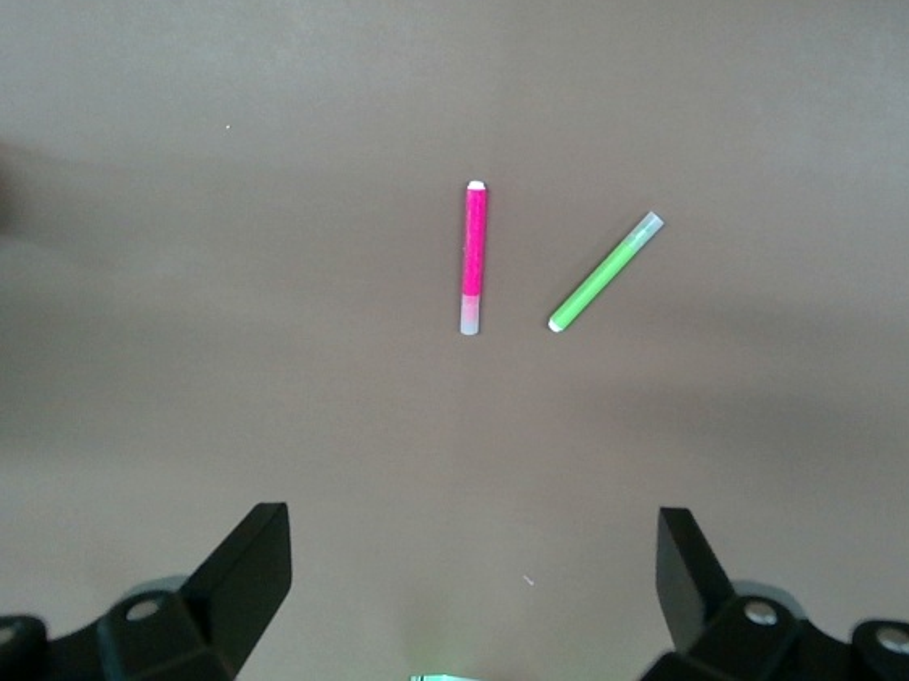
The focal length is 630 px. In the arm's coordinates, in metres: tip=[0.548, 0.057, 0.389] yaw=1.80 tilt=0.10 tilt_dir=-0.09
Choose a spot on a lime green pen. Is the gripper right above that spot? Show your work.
Lime green pen: pixel (612, 264)
Spot straight below the gripper: (519, 268)
Gap right in the image ~ 0.079 m
Gap up in the image ~ 0.005 m
Image right, in the arm's axes = (cos(yaw), sin(yaw)) = (cos(1.80), sin(1.80)) = (-0.227, 0.974)
Image up, in the arm's axes = (-sin(yaw), cos(yaw)) = (-0.974, -0.227)
Move = gap right * image right + gap up * image up = 0.079 * (-0.227, 0.974) + 0.005 * (-0.974, -0.227) = (-0.023, 0.076) m
Goal = tip + move = (0.548, 0.057) + (-0.023, 0.076) = (0.525, 0.133) m
Distance to move = sqrt((-0.023)**2 + 0.076**2) = 0.079 m
Lined up (within 0.02 m)? 0.079 >= 0.02, so no
